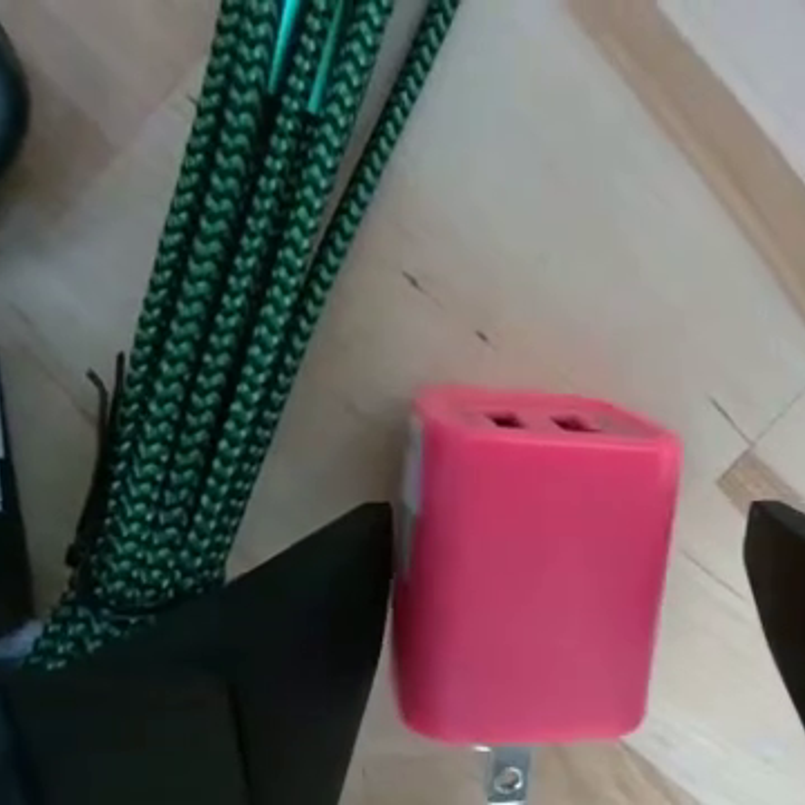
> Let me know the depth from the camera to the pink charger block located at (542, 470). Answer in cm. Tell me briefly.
The depth of the pink charger block is 8.3cm.
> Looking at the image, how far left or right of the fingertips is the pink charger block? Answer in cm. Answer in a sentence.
The side offset from the fingertips to the pink charger block works out to 0.6cm left.
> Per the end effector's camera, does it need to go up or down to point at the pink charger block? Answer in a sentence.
The gripper, to aim squarely at the pink charger block, must move in the image up.
